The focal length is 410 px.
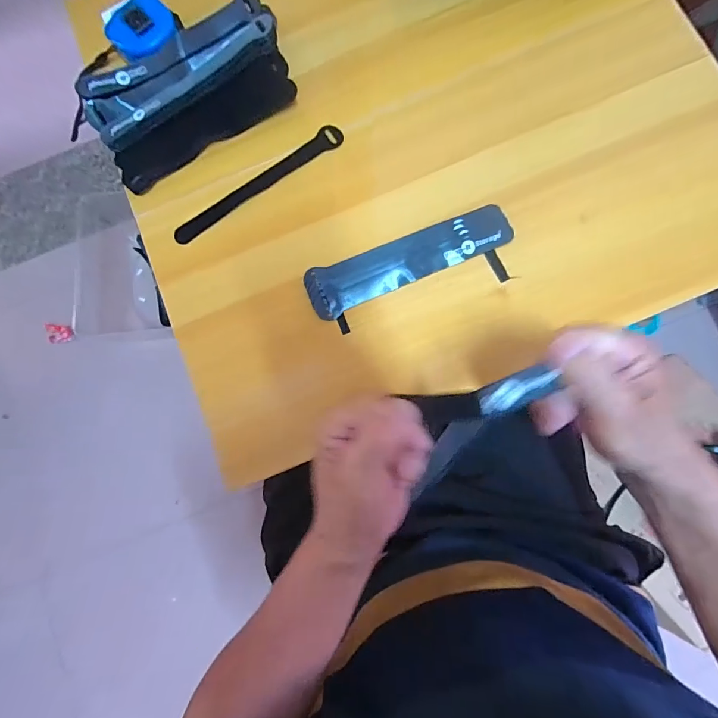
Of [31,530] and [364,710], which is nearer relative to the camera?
[364,710]

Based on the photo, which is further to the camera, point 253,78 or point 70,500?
point 70,500

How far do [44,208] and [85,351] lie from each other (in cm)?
34.9

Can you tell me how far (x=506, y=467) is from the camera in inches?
16.37

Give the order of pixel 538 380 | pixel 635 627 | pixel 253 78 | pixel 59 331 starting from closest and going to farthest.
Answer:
1. pixel 538 380
2. pixel 635 627
3. pixel 253 78
4. pixel 59 331

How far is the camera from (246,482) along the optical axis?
37.2 centimetres

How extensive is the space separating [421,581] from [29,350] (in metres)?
1.07

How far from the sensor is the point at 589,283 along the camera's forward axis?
1.260 ft

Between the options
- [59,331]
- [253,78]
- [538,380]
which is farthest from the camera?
[59,331]

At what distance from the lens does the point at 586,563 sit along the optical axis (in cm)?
38.4

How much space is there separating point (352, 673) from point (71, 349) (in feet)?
3.14

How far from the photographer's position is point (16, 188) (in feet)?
3.25

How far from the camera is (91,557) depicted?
1.00 metres

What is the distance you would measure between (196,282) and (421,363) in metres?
0.23

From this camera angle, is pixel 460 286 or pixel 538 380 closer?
pixel 538 380

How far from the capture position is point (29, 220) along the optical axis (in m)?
1.01

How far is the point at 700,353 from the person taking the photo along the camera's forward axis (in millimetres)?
908

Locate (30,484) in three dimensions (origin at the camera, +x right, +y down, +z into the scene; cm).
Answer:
(-77.9, 29.9, 97.7)

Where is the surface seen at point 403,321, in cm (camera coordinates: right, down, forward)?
(4.2, -3.6, 38.9)

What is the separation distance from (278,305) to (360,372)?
0.10m

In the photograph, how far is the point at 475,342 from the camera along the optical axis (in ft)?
1.24

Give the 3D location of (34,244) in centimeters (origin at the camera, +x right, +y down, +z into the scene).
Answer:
(-79.4, -27.9, 100.9)

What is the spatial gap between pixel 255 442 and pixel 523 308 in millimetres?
277
